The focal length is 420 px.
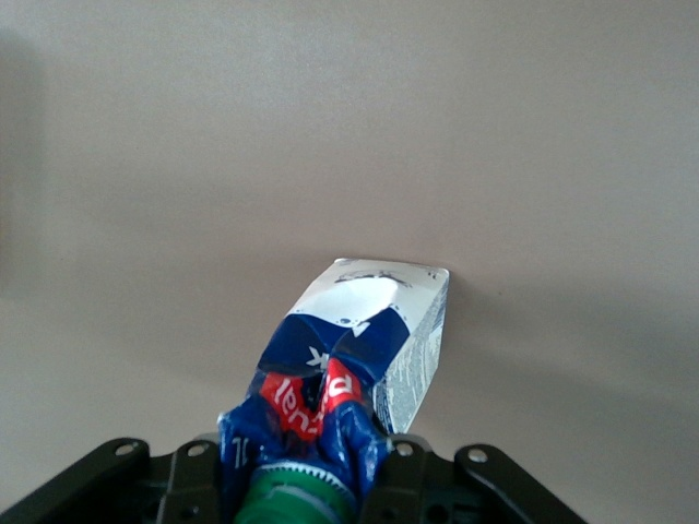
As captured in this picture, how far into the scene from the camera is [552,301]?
0.266 m

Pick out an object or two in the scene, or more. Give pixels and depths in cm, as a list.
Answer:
- green cap (294,497): 9.9 cm

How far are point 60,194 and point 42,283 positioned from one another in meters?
0.082

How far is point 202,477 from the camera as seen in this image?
100 millimetres

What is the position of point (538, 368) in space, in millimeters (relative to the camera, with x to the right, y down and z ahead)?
(123, 69, 277)

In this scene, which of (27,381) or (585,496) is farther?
(27,381)

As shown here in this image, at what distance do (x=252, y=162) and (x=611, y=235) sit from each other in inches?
9.19

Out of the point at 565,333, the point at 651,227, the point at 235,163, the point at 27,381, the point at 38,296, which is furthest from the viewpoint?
the point at 27,381

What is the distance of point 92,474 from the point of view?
3.88 inches

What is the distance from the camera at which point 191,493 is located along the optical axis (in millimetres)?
92

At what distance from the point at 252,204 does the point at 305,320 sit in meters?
0.163

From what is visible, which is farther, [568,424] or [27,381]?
[27,381]

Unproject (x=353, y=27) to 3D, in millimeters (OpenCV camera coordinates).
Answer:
(1, -146, 259)

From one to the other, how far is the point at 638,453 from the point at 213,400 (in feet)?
1.009

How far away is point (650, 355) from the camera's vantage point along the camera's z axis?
25.9 cm

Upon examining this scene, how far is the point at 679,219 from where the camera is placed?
24.1 cm

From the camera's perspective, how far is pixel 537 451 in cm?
28.8

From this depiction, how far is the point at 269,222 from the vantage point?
0.299 meters
